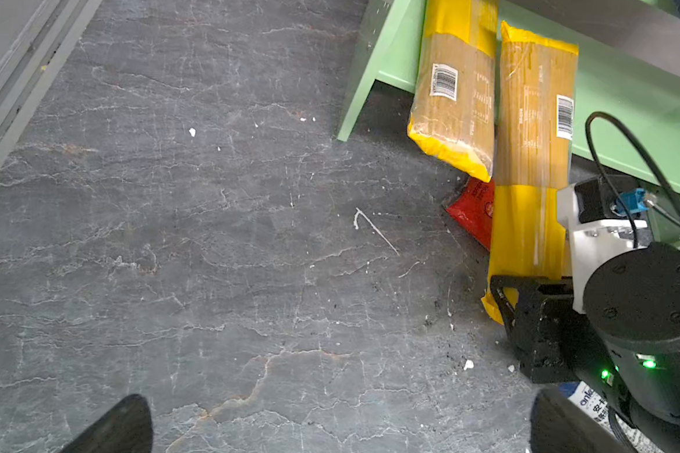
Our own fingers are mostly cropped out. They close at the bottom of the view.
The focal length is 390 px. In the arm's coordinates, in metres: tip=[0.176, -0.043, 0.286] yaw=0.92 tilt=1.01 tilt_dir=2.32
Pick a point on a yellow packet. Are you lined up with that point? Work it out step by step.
Yellow packet: pixel (450, 128)
Going straight down, the gripper lands at: (249, 432)
Error right in the image ~ 0.132 m
Error up in the image ~ 0.209 m
Image right, in the arm's axes = (cos(yaw), sin(yaw)) = (cos(0.92), sin(0.92)) = (0.606, 0.796)
Image up, in the arm's axes = (-sin(yaw), cos(yaw)) = (-0.796, 0.606)
Move = error right * image right + error up * image up = 0.132 * (0.606, 0.796) + 0.209 * (-0.796, 0.606) = (-0.086, 0.232) m
New position = tip + move = (0.176, -0.043) + (-0.086, 0.232) = (0.090, 0.189) m
Distance to move = sqrt((-0.086)**2 + 0.232**2) = 0.247 m
Lined up (within 0.02 m)? 0.247 >= 0.02, so no
